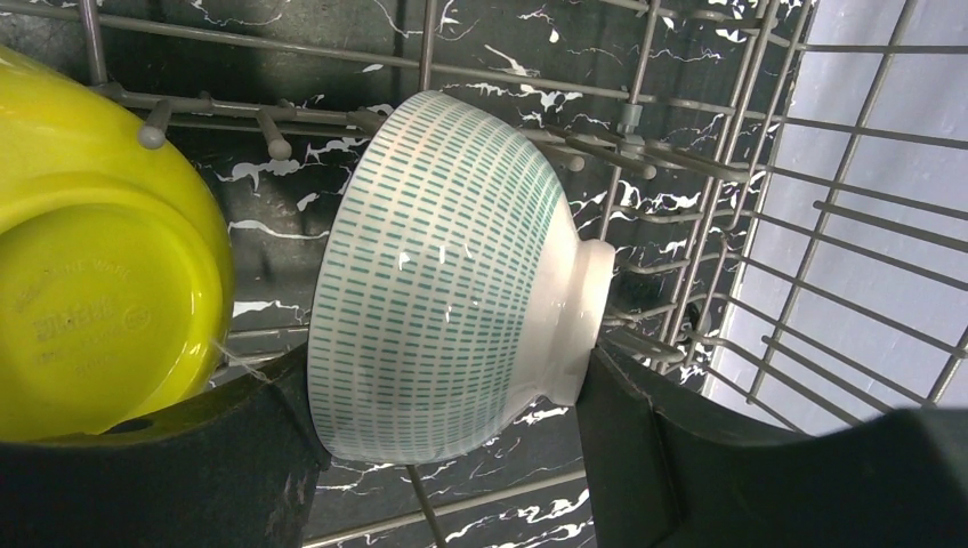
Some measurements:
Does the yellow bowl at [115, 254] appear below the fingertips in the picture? no
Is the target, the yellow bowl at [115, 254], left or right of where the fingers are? left
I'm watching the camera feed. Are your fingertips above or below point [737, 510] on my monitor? above
